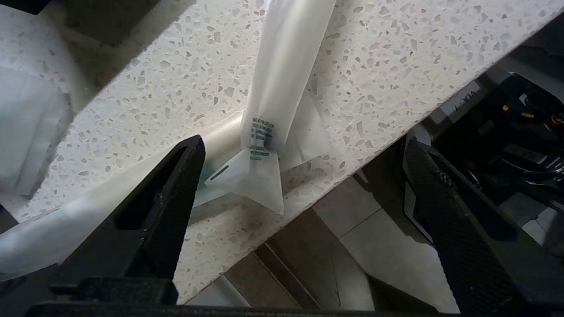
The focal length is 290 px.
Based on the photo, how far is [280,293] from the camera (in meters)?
0.465

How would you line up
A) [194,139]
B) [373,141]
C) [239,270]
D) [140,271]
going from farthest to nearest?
1. [239,270]
2. [373,141]
3. [194,139]
4. [140,271]

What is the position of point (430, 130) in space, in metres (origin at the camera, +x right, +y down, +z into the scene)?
(0.369, -0.081, 0.713)

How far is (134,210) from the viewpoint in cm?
8.3

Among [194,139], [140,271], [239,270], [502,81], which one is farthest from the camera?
[502,81]

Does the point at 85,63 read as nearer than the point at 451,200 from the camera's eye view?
No

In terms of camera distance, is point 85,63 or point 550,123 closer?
point 85,63

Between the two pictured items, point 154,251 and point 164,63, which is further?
point 164,63

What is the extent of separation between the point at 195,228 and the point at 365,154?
0.103 meters

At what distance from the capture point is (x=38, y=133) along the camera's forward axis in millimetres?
154

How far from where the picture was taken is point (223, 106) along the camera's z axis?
15.2cm

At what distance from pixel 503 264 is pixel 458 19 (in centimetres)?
12.1

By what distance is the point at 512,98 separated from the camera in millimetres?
688

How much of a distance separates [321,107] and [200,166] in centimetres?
6.9

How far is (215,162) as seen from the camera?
151 millimetres

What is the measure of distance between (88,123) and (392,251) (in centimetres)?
102.8

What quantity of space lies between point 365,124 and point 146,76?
0.391 feet

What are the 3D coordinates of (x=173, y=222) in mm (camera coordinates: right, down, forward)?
(-34, 18, 89)

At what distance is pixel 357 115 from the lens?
14.8cm

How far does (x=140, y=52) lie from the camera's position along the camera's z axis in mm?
152

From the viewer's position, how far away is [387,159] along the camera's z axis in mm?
957

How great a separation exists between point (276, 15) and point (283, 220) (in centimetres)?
10.4

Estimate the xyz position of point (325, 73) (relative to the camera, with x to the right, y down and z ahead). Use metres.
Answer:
(0.022, -0.045, 0.145)
